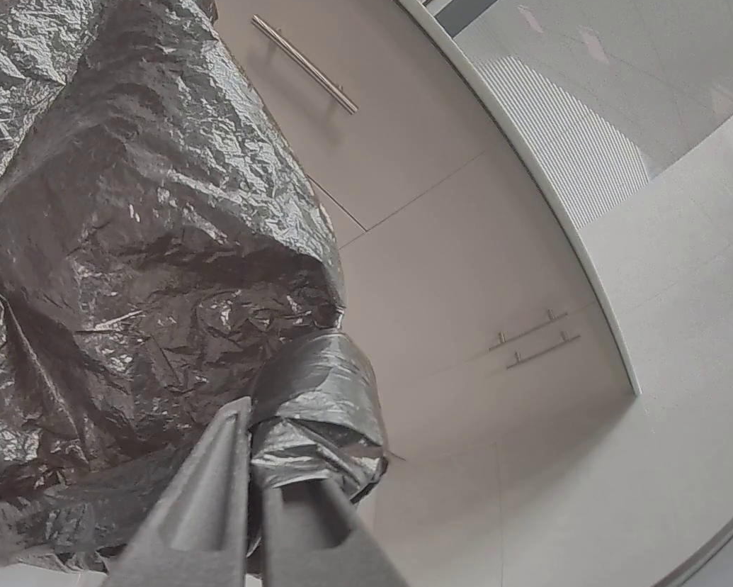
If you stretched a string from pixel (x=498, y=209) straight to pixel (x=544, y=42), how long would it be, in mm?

544

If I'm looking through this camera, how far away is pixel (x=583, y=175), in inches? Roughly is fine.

34

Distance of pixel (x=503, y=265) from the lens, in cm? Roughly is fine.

57

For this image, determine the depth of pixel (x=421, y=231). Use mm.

527

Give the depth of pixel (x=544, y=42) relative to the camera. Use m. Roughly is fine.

0.71

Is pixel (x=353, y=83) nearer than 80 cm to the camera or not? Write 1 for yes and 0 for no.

1

